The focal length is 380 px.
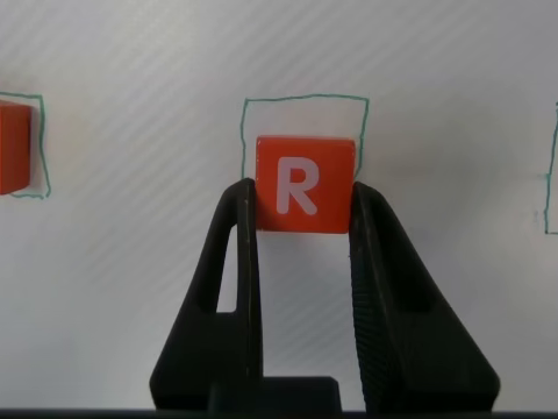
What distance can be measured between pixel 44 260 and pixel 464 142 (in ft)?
0.527

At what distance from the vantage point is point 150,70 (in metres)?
0.124

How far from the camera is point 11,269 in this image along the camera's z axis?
0.142 meters

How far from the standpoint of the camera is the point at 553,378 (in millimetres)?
160

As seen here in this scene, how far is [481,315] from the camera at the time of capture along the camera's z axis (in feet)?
0.494

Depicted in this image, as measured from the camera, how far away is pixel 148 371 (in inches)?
6.08

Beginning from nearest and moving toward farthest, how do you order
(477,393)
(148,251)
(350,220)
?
(477,393) < (350,220) < (148,251)

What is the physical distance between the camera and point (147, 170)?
133 millimetres

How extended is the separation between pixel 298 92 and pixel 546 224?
0.341 ft

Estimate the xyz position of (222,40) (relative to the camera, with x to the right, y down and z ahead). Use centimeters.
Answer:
(-1.8, -5.5, 12.2)

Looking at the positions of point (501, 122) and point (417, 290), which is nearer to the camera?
point (417, 290)

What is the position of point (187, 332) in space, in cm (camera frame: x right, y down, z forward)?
(-1.9, 2.5, 7.6)

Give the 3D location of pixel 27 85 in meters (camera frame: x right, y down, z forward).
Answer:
(-0.086, -0.042, 0.124)

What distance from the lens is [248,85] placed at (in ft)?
0.413

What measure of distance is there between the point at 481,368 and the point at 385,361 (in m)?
0.017

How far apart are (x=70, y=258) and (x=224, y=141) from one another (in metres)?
0.075

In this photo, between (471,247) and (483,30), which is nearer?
(483,30)

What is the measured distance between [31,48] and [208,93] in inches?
2.38

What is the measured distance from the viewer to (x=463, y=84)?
0.417 ft

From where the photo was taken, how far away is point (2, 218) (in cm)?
13.6

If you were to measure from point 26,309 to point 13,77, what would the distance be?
0.290ft

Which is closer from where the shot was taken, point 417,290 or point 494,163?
point 417,290

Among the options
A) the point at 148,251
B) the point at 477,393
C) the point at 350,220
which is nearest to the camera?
the point at 477,393
